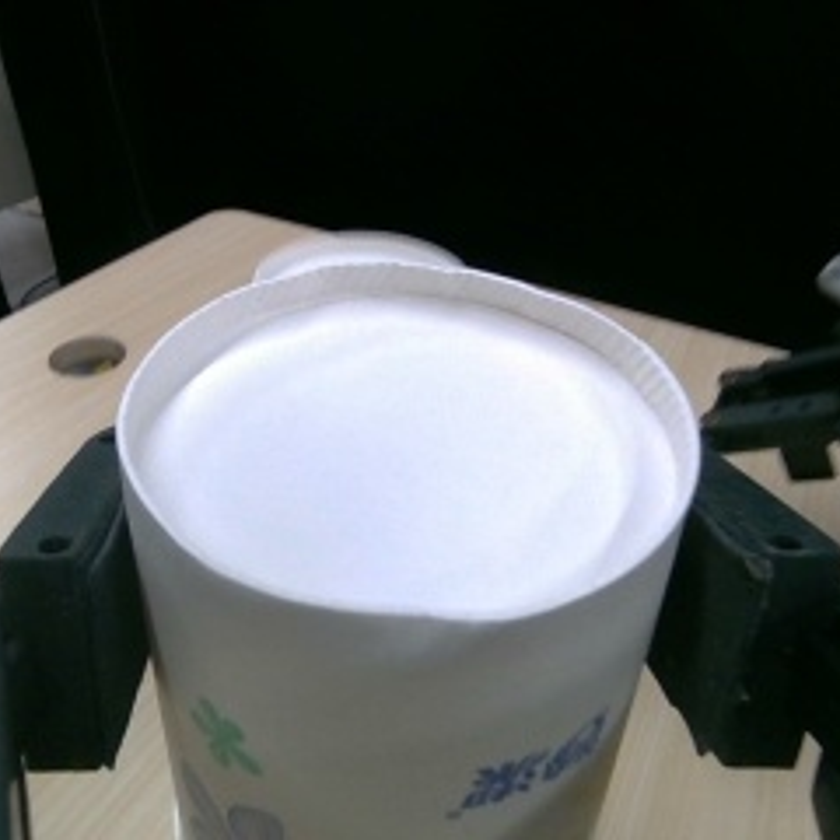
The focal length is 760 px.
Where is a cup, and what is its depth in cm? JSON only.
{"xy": [404, 526], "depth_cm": 7.2}
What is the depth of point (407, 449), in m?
0.079
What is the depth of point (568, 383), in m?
0.086
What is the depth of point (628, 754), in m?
0.279
